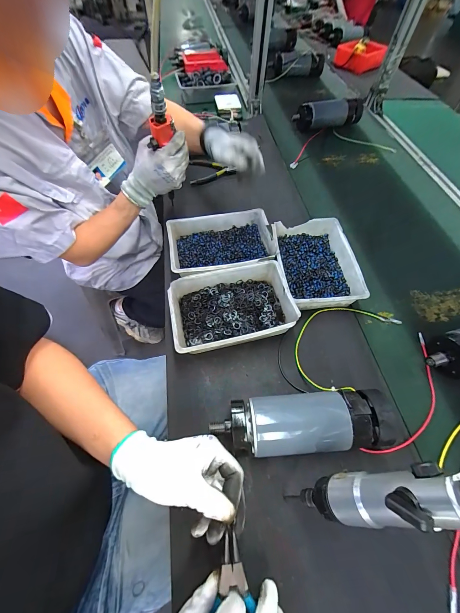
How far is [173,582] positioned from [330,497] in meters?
0.205

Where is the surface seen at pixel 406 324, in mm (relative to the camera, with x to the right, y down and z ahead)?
(331, 34, 488)

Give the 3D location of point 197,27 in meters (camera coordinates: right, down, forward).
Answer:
(-0.194, -1.676, 1.563)

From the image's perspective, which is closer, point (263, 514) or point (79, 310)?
point (263, 514)

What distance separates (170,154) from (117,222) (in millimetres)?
176

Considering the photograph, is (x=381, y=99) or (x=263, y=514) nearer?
(x=263, y=514)

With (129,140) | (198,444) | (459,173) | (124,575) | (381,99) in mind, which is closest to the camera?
(198,444)

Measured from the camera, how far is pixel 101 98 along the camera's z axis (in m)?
0.546

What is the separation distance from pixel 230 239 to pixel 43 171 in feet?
1.211

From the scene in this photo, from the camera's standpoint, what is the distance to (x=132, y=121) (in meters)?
0.598

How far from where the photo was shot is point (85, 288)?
0.958 m

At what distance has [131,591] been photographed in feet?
1.288

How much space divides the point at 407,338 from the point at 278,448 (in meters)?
0.319

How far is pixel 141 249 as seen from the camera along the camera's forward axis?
0.773 meters

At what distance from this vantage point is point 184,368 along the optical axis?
41.8 centimetres

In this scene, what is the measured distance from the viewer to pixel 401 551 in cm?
30.7

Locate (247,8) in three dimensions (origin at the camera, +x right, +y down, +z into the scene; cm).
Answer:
(10.5, -181.8, 158.4)

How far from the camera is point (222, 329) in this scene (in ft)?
1.490

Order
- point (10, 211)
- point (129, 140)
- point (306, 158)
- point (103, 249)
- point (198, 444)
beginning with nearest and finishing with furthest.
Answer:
point (198, 444) < point (10, 211) < point (103, 249) < point (129, 140) < point (306, 158)

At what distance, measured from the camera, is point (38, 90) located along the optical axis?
0.464 metres

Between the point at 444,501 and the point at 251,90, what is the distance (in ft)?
3.729

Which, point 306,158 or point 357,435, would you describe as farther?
point 306,158

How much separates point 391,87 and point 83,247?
1.190m
